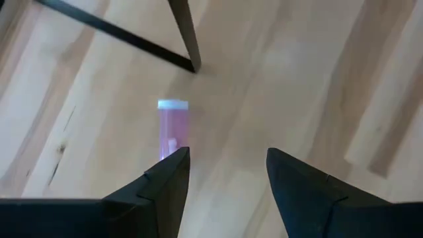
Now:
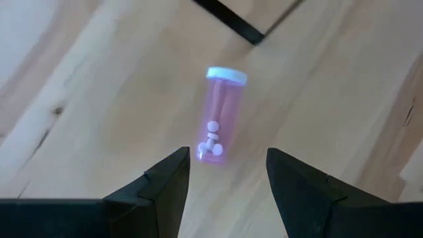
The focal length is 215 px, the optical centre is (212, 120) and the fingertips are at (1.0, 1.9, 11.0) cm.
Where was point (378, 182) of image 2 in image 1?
[326, 166]
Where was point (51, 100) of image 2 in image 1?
[56, 142]
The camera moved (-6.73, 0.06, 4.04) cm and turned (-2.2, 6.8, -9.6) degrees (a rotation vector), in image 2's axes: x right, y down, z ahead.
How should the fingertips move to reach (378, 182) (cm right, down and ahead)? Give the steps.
Same point in image 1: (326, 166)
Lens distortion: small
With the camera's turn undone = (326, 166) rotated by (2.2, -6.8, 9.6) degrees = (287, 171)
Parallax in x = 287 - 378 = -91 px
Pixels from centre = 287 - 212 = 75 px
Depth = (focal length * move right - pixels from centre * move ahead) / parallax = (215 * (-6.73) - 75 * 4.04) / (-91) = (-1446.95 - 303) / (-91) = -1749.95 / (-91) = 19.2 cm
Right of the camera ≈ 15.0 cm
Down from the camera ≈ 5.6 cm
From the fingertips = (right, down, depth) - fingertips = (15.0, 5.6, 19.2) - (1.0, 1.9, 11.0) = (14.0, 3.7, 8.2) cm
If I closed now, would that point be between the fingertips? no
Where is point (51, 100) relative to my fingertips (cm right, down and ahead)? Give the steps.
Same point in image 1: (56, 142)
Lens distortion: small
With the camera's turn undone = (56, 142) rotated by (2.2, -6.8, 9.6) degrees = (12, 104)
Parallax in x = 12 - 51 = -39 px
Pixels from centre = 12 - 212 = -200 px
Depth = (focal length * move right - pixels from centre * move ahead) / parallax = (215 * (-6.73) - (-200) * 4.04) / (-39) = (-1446.95 - (-808)) / (-39) = -638.95 / (-39) = 16.4 cm
Right of the camera ≈ -12.4 cm
Down from the camera ≈ -1.6 cm
From the fingertips = (right, down, depth) - fingertips = (-12.4, -1.6, 16.4) - (1.0, 1.9, 11.0) = (-13.4, -3.5, 5.4) cm
If I closed now, would that point be between the fingertips? no
